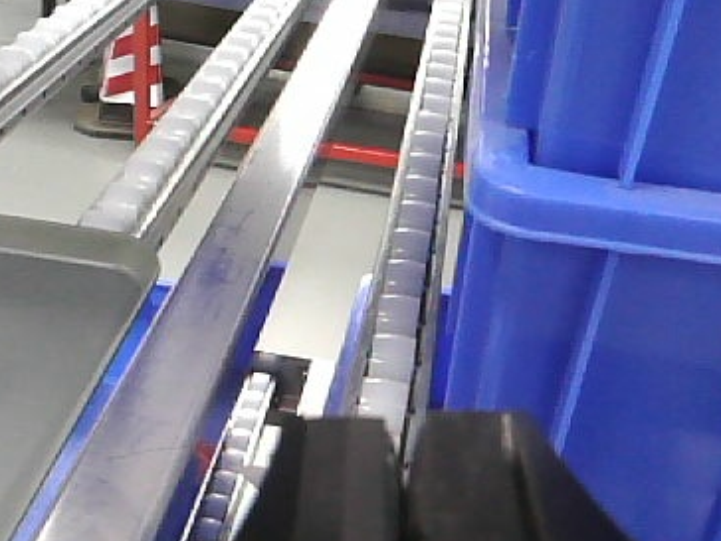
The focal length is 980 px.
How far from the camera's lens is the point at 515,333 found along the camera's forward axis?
12.15 inches

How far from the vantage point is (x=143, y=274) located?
47.9cm

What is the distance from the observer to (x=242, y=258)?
48.2cm

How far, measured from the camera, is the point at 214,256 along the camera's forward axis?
478 mm

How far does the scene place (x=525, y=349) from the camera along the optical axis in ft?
1.025

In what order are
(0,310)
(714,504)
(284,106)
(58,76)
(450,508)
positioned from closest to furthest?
(450,508)
(714,504)
(0,310)
(284,106)
(58,76)

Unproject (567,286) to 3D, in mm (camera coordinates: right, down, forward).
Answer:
(63, 5, 298)

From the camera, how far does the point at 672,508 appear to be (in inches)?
13.48

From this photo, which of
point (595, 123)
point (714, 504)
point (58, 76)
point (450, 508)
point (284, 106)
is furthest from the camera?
point (58, 76)

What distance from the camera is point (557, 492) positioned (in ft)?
0.312

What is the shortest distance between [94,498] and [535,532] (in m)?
0.266

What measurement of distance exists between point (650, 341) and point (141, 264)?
10.48 inches

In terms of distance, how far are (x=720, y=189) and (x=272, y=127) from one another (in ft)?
1.306

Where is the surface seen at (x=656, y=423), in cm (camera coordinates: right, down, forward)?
(9.7, 5.0, 32.4)

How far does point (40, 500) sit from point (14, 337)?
0.124 meters

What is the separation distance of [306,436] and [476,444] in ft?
0.060

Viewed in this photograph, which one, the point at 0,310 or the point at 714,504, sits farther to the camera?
the point at 0,310

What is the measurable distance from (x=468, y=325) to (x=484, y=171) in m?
0.064

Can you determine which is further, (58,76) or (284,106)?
(58,76)

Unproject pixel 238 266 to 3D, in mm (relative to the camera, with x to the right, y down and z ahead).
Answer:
(-59, -2, 474)

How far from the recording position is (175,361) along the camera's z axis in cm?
39.6

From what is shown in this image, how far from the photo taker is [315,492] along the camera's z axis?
3.81 inches

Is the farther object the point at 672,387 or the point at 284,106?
the point at 284,106
